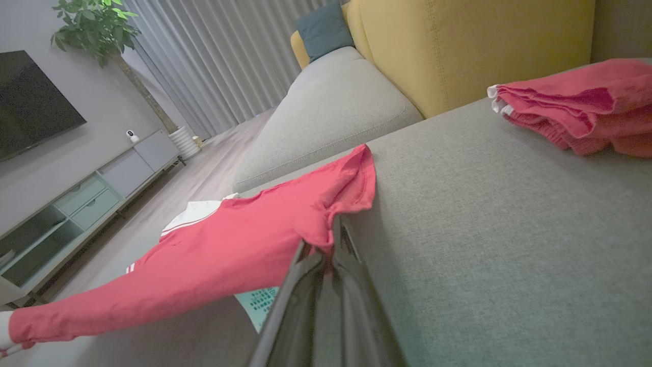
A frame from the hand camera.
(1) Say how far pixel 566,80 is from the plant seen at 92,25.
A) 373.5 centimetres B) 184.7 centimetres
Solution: A)
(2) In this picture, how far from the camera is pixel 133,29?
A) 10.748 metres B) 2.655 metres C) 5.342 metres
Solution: B)
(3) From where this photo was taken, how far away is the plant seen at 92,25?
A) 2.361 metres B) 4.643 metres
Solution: A)
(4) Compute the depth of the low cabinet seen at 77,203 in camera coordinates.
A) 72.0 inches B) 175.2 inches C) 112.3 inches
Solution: A)
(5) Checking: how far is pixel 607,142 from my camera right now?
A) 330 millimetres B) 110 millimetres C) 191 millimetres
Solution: C)
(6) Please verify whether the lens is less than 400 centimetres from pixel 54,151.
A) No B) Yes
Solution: B)
